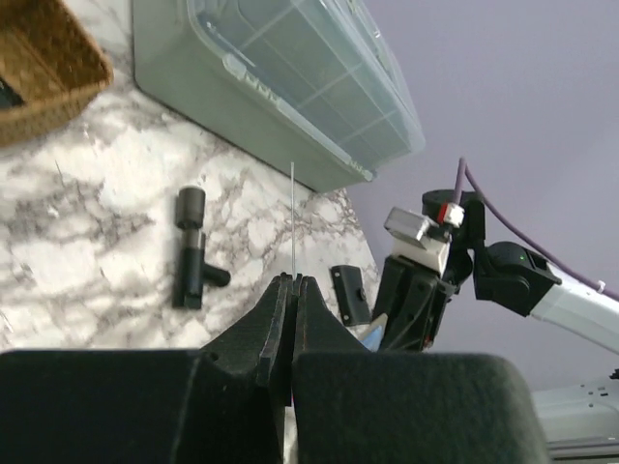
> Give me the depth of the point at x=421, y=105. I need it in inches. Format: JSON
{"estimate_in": 30.9}
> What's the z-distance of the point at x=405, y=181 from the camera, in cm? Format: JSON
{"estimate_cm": 82.9}
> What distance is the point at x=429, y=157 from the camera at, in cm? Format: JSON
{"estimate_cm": 79.9}
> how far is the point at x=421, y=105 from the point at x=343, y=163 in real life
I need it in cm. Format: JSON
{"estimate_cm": 31.7}
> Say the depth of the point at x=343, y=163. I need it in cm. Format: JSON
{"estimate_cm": 57.7}
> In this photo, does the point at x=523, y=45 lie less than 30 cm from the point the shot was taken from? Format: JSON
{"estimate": false}
